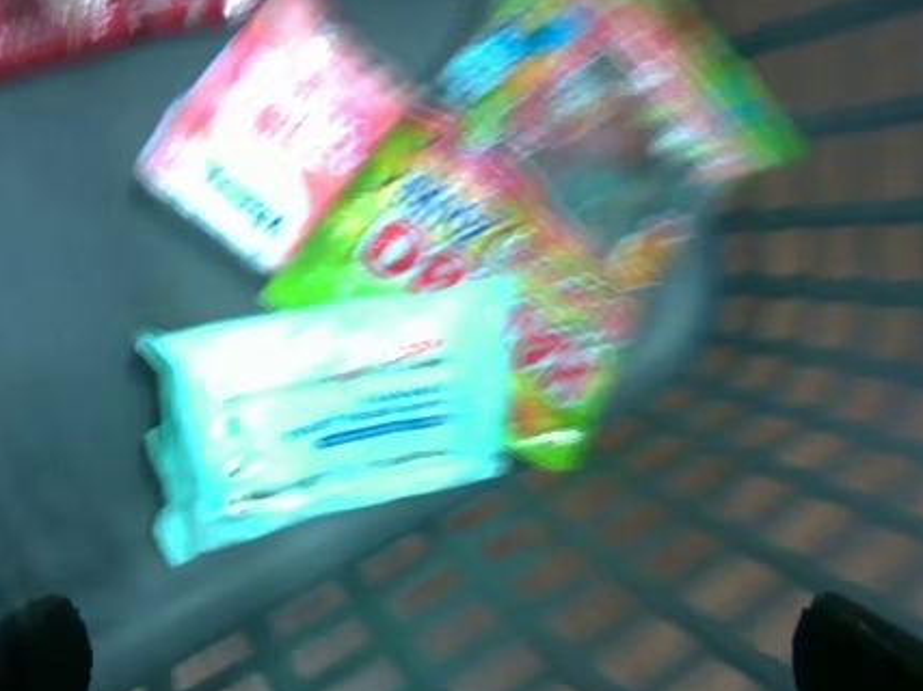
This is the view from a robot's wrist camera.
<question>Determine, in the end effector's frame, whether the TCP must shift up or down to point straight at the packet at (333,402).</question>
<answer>You'd move down.</answer>
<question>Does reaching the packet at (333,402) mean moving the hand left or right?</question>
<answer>That's left.</answer>
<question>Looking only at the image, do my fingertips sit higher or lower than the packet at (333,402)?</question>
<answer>The fingertips are lower in the image.</answer>
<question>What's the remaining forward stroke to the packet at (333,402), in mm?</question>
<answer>138 mm.</answer>
